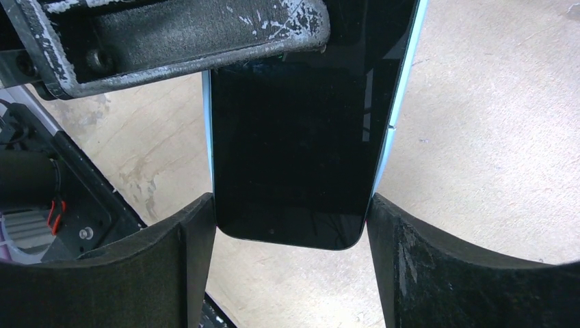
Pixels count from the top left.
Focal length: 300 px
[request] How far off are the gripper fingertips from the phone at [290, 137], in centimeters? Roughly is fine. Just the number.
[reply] 4
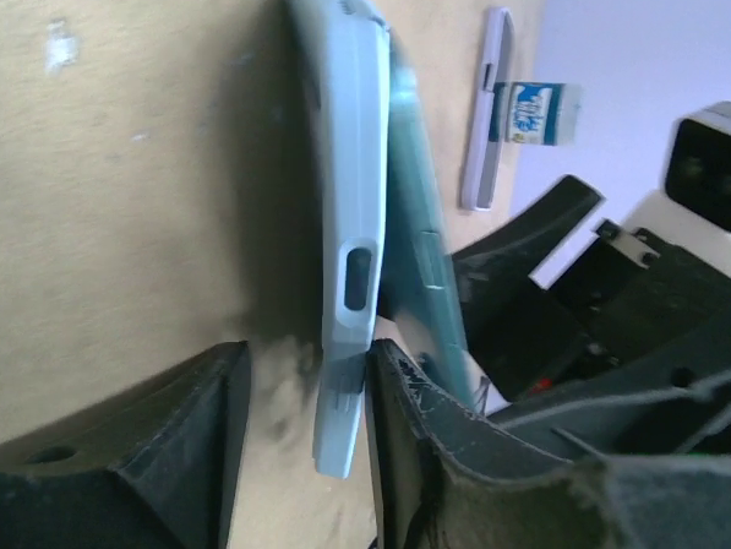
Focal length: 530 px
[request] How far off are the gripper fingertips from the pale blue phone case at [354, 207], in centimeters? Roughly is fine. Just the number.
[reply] 5
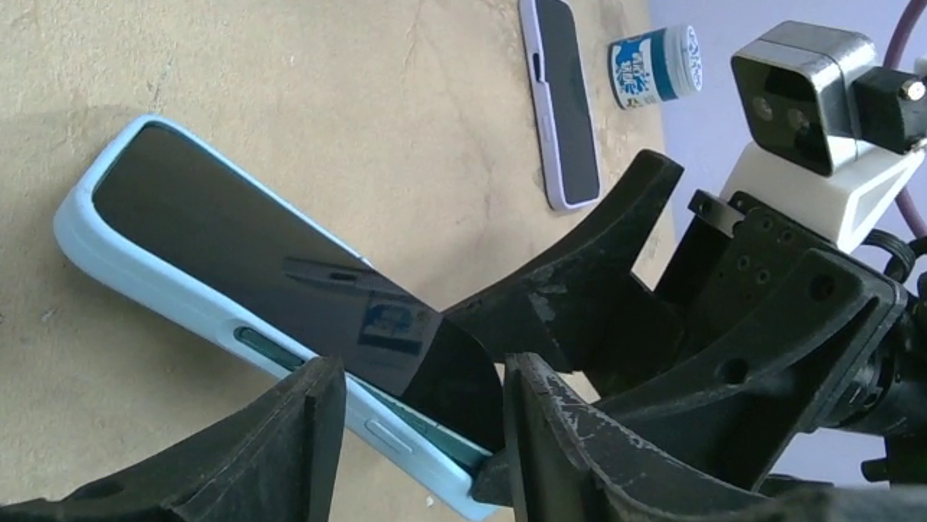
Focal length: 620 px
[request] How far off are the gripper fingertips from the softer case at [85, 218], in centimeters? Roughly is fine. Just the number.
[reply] 8
